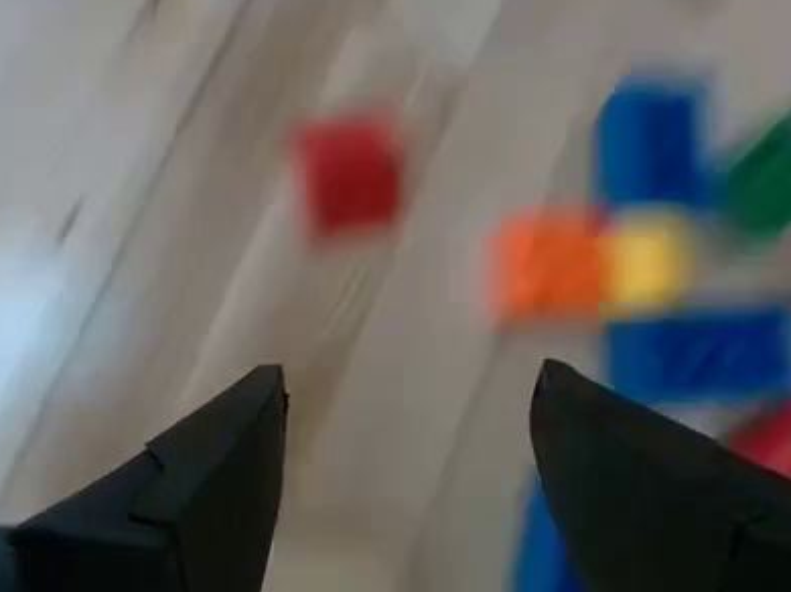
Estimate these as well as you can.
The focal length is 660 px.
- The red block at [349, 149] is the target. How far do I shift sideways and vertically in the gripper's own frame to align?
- 0.009 m to the left / 0.024 m up
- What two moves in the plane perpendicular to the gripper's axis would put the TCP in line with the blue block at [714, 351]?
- 0.112 m to the right / 0.040 m down
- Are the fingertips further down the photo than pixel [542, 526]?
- no
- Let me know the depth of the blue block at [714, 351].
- about 0.217 m
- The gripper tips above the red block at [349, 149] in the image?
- no
